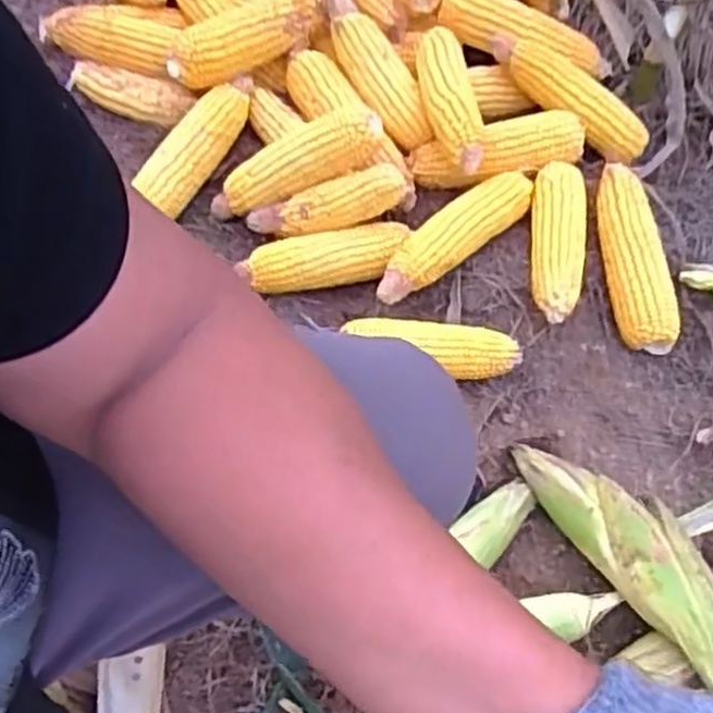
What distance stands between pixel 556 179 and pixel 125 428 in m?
0.700

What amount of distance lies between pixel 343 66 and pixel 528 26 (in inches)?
8.68

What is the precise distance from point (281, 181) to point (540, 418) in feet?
1.232

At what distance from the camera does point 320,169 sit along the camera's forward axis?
34.54 inches

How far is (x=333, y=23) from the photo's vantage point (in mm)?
967

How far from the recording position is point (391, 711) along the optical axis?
0.251m

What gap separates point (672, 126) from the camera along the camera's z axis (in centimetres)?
92.7

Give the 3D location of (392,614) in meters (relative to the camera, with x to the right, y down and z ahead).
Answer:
(0.012, 0.089, 0.256)

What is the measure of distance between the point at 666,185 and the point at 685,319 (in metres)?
0.165

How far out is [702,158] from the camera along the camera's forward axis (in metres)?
0.966

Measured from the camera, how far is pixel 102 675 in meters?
0.649

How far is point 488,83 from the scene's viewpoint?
1004mm

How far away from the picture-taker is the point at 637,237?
0.848 metres

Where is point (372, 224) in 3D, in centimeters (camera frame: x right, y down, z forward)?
(1.9, -13.5, 89.3)

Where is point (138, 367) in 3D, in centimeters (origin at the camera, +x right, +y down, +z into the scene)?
(-7.8, 0.6, 28.7)

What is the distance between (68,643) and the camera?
41.7 cm
